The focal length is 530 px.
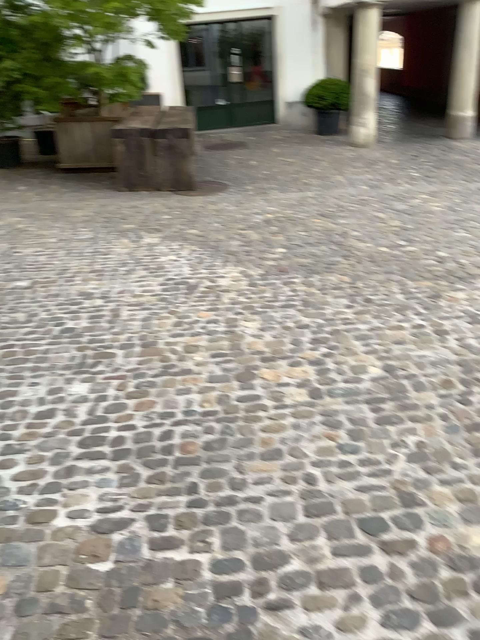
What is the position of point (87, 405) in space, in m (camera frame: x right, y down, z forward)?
(-0.73, 0.41, 2.55)

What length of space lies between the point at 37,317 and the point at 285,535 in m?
2.31

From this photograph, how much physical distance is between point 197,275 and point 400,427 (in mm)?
2121

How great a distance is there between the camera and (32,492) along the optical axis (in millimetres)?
2047

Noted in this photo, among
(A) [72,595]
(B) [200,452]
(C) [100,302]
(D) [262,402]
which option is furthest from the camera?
(C) [100,302]

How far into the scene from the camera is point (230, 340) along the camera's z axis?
3.09 metres

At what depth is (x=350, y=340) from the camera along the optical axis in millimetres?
3031

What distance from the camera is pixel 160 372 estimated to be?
9.18ft

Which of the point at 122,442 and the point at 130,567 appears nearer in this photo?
the point at 130,567

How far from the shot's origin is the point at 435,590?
5.26ft

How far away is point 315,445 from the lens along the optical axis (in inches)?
87.9

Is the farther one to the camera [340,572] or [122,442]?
[122,442]

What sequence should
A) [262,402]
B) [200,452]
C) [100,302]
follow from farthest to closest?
[100,302], [262,402], [200,452]

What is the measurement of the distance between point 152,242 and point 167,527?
3.24 m

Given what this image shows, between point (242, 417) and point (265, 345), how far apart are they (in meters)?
0.68

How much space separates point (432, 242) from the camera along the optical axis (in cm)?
450

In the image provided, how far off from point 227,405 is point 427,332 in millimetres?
1318

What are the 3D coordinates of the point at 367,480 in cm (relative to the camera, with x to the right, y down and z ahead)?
(48, 62, 203)

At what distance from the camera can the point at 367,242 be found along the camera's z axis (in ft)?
14.8

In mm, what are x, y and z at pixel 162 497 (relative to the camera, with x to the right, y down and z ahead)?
(-295, 673, 2004)

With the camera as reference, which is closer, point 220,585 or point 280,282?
point 220,585

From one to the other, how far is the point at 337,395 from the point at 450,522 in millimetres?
837

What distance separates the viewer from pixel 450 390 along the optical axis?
255 cm
